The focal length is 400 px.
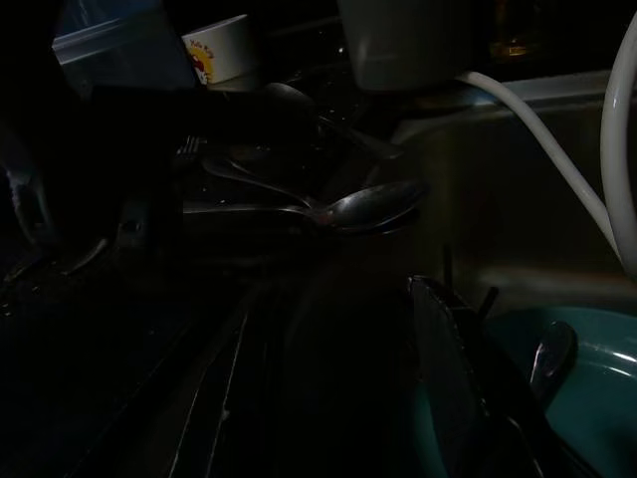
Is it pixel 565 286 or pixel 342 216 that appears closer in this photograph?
pixel 342 216

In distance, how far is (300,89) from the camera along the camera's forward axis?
43.4 cm

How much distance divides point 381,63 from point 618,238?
227 mm

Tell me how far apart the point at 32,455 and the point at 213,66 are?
430 mm

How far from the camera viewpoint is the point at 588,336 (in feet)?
0.871

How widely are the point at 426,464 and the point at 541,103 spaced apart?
284mm

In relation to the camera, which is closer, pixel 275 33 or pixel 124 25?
pixel 124 25

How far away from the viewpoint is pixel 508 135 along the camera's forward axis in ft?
1.087

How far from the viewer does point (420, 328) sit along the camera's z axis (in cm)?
10.1

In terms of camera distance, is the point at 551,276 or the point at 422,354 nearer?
the point at 422,354

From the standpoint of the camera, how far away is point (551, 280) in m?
0.349

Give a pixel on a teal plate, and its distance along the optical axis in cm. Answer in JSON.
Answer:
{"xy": [586, 399], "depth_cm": 24.4}

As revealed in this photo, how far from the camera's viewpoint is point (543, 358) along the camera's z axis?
26.5cm

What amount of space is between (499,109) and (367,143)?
125 millimetres

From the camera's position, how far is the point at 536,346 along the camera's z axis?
275 mm

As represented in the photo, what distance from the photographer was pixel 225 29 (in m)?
0.453

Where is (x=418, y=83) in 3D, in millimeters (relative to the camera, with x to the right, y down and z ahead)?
(86, -129, 344)

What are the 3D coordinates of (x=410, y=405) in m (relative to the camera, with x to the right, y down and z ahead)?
(0.065, 0.123, 0.282)
